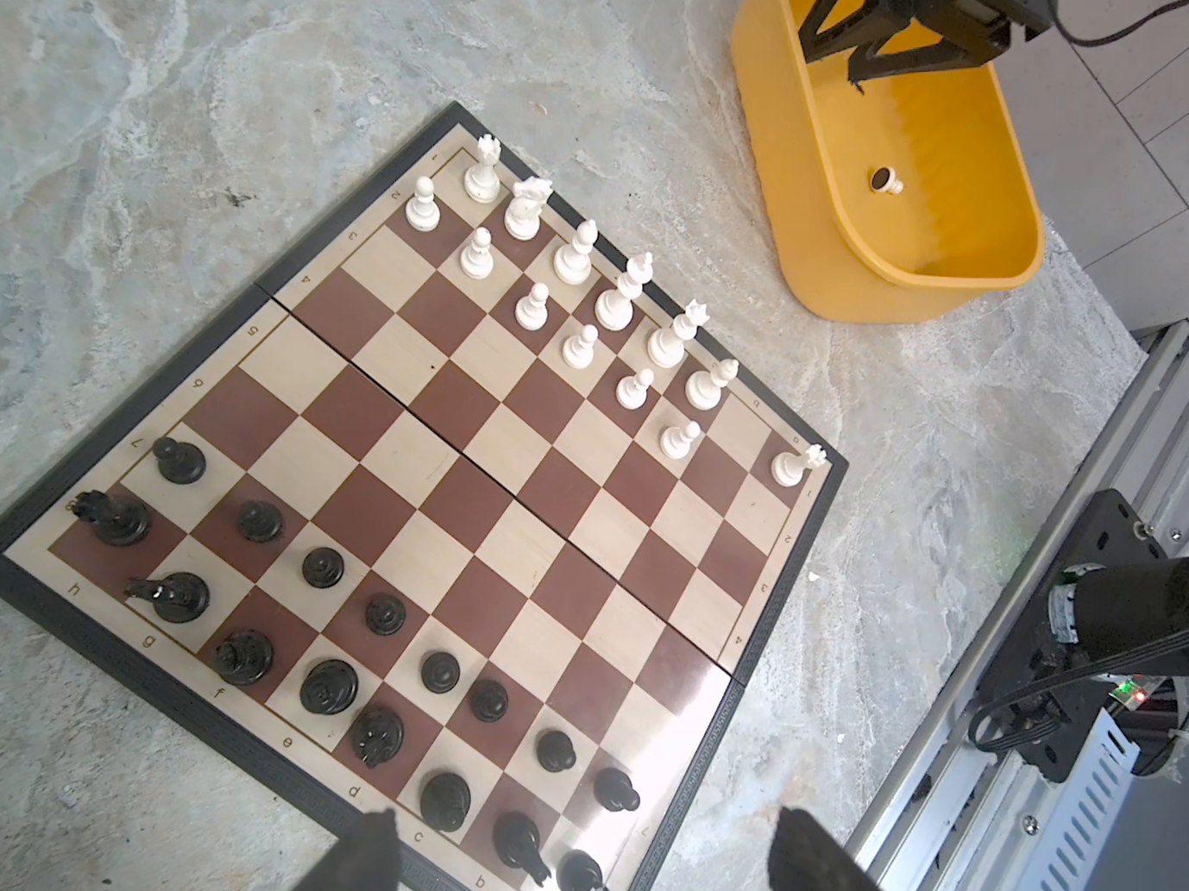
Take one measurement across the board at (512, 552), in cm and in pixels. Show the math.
True size: about 29.1 cm
Edge pixels: (202, 331), (734, 710)
Size in pixels = sqrt((734 - 202)^2 + (710 - 331)^2) = 653 px
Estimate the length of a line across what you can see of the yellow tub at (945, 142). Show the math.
True size: about 17.2 cm
Edge pixels: (755, 161), (1003, 100)
Size in pixels = sqrt((1003 - 755)^2 + (161 - 100)^2) = 255 px
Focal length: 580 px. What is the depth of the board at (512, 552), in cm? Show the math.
Distance = focal length * true size / size in pixels = 580 * 29.1 / 653 = 25.8 cm
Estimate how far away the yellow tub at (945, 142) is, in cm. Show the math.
Distance = focal length * true size / size in pixels = 580 * 17.2 / 255 = 39.1 cm
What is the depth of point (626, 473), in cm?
29.5
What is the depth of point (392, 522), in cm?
25.5
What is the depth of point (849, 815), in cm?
31.3
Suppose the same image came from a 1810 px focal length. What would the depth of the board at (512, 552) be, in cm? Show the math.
Distance = focal length * true size / size in pixels = 1810 * 29.1 / 653 = 80.7 cm
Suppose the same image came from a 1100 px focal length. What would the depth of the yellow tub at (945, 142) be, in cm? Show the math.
Distance = focal length * true size / size in pixels = 1100 * 17.2 / 255 = 74.2 cm
